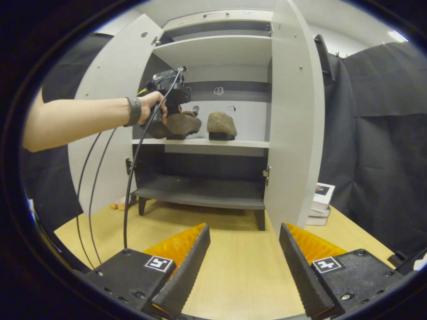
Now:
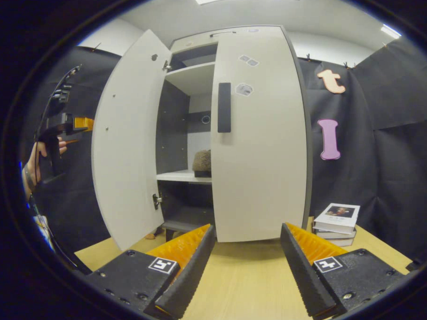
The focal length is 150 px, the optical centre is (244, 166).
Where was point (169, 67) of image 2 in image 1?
[158, 42]
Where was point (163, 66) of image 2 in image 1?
[152, 41]
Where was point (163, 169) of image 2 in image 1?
[140, 135]
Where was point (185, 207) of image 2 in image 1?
[159, 176]
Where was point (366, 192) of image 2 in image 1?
[343, 176]
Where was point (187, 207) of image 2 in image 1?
[161, 176]
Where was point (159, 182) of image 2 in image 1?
[134, 146]
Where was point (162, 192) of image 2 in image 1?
[137, 157]
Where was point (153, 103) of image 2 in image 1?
[137, 72]
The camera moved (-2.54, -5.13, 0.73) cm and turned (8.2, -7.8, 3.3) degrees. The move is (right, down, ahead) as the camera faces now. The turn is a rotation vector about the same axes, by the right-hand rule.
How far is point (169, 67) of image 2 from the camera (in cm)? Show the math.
Match in image 1: (158, 42)
Lens distortion: too large to triangulate
Depth by eye ≈ 42.7 cm
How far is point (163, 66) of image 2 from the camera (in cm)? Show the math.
Match in image 1: (152, 41)
Lens distortion: too large to triangulate
Depth by eye ≈ 39.4 cm
